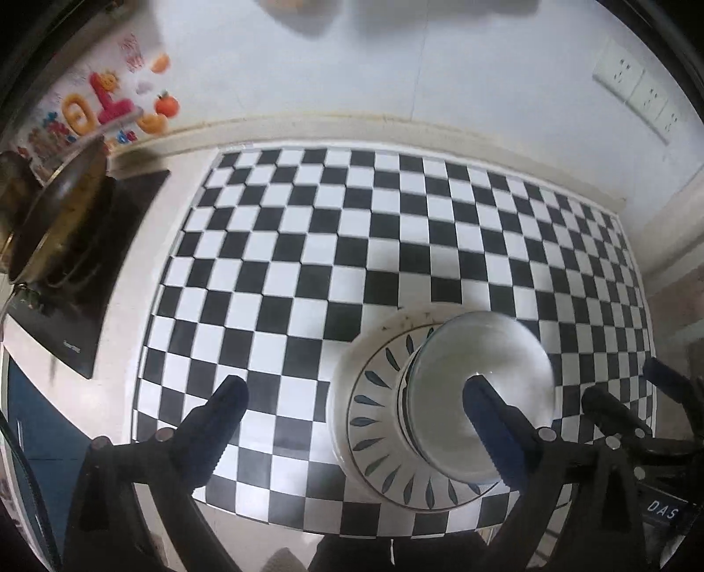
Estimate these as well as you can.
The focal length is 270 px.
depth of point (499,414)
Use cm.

Its depth is about 8.4 centimeters.

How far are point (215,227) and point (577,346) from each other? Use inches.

Roughly 21.1 inches.

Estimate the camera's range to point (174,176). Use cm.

37.0 centimeters, roughly.

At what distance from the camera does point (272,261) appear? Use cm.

Point (272,261) sits about 30.9 centimeters away.

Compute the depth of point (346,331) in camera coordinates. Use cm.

I'd estimate 28.2 centimeters.

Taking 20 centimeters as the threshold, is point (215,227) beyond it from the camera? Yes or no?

yes

